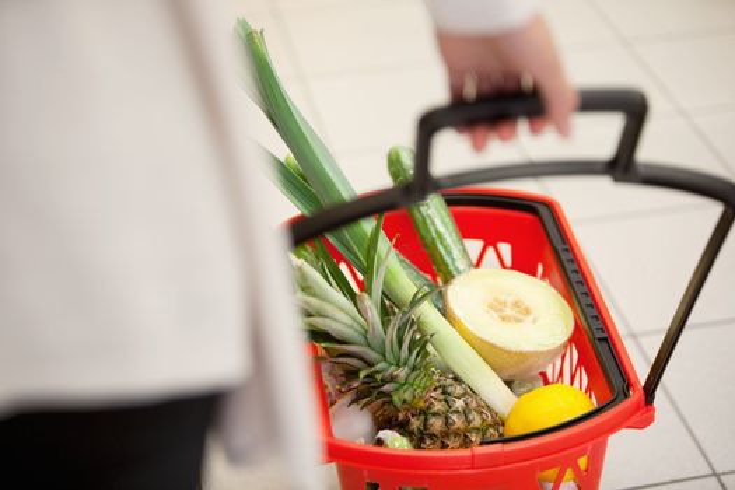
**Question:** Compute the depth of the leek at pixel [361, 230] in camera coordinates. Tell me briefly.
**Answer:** That's 127 centimetres.

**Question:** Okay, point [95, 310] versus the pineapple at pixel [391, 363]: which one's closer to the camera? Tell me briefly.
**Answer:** Point [95, 310] is in front.

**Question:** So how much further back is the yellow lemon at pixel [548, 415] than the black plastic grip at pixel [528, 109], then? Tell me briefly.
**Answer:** Something like 28 centimetres.

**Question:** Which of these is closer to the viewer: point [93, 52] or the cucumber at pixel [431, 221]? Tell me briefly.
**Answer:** Point [93, 52] is nearer.

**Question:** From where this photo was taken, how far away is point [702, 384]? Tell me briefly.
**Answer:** That's 152 centimetres.

